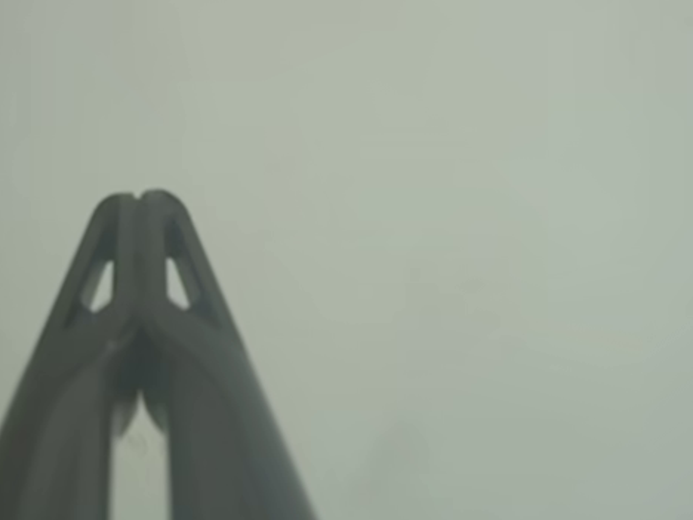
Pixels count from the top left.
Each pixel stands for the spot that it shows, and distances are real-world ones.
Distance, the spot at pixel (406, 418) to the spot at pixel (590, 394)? 220 millimetres
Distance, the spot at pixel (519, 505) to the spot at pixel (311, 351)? 354 millimetres
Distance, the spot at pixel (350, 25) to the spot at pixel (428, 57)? 77 millimetres
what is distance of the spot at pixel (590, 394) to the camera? 990 millimetres
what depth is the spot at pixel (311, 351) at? 862 millimetres
